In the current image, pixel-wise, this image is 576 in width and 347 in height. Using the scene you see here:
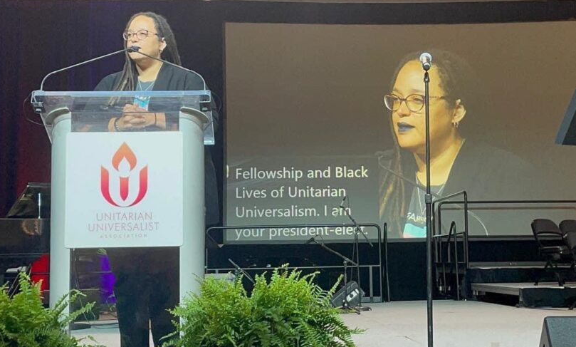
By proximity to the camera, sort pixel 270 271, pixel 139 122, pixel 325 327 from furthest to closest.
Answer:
pixel 270 271
pixel 139 122
pixel 325 327

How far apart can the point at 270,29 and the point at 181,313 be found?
748 cm

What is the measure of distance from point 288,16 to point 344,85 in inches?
45.7

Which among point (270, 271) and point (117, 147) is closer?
point (117, 147)

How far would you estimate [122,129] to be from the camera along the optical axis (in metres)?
2.18

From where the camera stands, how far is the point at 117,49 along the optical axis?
28.8 feet

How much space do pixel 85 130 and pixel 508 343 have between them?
9.57 feet

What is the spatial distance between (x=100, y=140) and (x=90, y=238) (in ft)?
1.00

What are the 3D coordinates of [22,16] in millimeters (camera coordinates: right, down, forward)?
(-3375, -2000, 8795)

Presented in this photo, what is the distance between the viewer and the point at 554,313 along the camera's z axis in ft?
20.5

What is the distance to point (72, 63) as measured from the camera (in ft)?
28.7

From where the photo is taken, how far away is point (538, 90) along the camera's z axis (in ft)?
30.0

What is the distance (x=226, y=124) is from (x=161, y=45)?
5.99 metres

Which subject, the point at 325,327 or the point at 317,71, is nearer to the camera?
the point at 325,327

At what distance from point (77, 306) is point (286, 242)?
21.4 feet

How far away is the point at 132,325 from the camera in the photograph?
228 centimetres

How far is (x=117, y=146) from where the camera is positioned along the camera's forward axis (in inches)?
84.7

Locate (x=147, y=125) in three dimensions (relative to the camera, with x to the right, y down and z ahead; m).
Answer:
(-0.44, -0.15, 2.19)

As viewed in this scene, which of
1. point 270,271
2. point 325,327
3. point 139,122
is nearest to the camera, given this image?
point 325,327

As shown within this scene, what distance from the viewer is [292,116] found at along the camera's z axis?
892 centimetres

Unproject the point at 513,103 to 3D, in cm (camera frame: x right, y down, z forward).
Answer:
(291, -90, 910)

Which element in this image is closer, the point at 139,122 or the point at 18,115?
the point at 139,122

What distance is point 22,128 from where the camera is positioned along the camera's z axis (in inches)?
340
